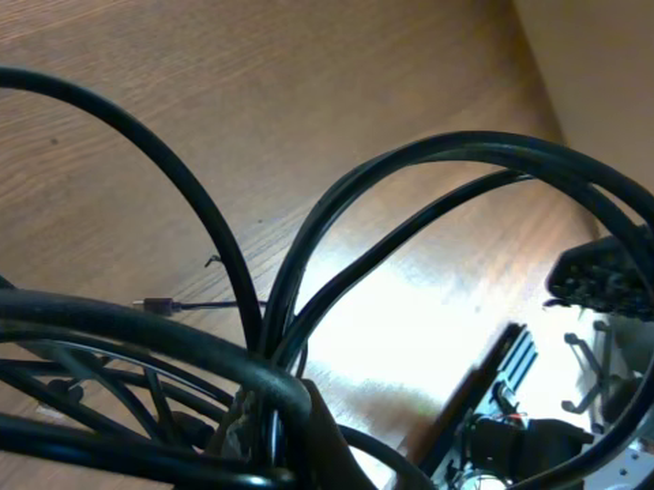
Compute the depth of the surface at (420,336) in camera coordinates. In centimeters, please.
=> About 57.3cm.
Calculate the distance from the surface at (97,135) to the surface at (259,56). In centimeters, please.
=> About 19.1cm.
Looking at this photo, what's the depth of the surface at (97,135) in centimeters?
=> About 35.3cm.
Say how far the surface at (420,336) is from the surface at (188,264). In centimeters, please.
=> About 31.8cm.
how far apart the surface at (518,399) and the surface at (586,146)
In centimeters, please.
=> About 47.9cm.
